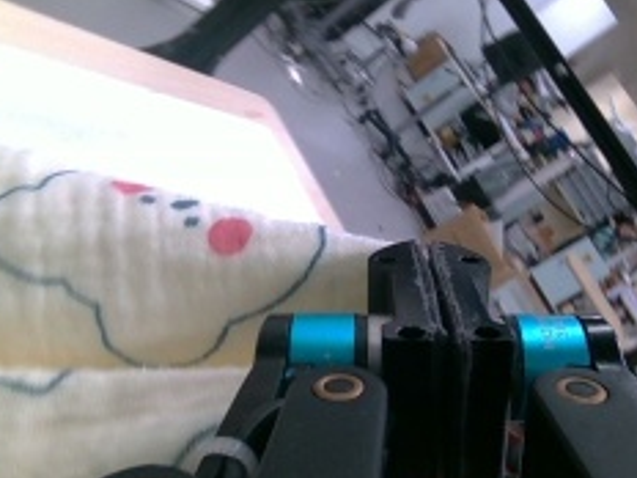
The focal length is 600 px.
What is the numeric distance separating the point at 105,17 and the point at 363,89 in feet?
7.882

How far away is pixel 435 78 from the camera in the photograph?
4.259m

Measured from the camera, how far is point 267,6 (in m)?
1.512

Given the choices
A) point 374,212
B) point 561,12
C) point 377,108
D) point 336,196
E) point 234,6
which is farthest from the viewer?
point 561,12

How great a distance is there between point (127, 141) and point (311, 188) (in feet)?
1.055

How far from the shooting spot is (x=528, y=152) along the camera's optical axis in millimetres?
4183

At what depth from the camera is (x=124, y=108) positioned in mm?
495

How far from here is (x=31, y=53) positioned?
0.439 metres

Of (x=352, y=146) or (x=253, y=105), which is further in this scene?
(x=352, y=146)

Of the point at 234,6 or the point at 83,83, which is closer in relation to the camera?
the point at 83,83

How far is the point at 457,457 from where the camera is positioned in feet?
0.259

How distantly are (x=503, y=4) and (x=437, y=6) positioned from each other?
10.722 feet

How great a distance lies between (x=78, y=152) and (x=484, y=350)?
0.395 m

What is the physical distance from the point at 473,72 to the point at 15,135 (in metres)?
4.127

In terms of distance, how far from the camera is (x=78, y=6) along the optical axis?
1.850 m

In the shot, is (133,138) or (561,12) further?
(561,12)

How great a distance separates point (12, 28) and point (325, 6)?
11.569 ft

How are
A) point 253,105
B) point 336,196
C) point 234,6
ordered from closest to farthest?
point 253,105 → point 234,6 → point 336,196

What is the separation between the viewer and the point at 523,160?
13.172ft

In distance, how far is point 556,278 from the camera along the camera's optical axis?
15.112 feet

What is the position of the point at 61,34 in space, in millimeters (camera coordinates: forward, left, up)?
(494, 201, 161)

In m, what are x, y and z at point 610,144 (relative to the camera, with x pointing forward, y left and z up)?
(1.120, -0.568, 0.184)

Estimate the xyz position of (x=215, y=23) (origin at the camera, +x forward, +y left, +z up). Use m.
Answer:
(1.510, 0.248, 0.527)
